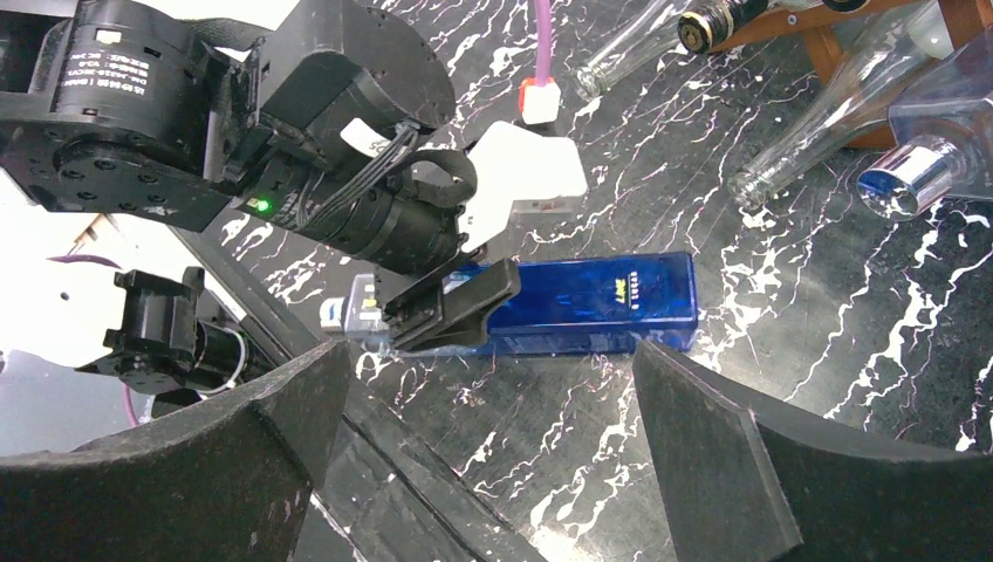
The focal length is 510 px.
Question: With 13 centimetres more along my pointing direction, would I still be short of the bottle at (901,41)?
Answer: yes

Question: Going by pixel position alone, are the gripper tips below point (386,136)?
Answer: yes

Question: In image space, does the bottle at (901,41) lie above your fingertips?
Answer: yes

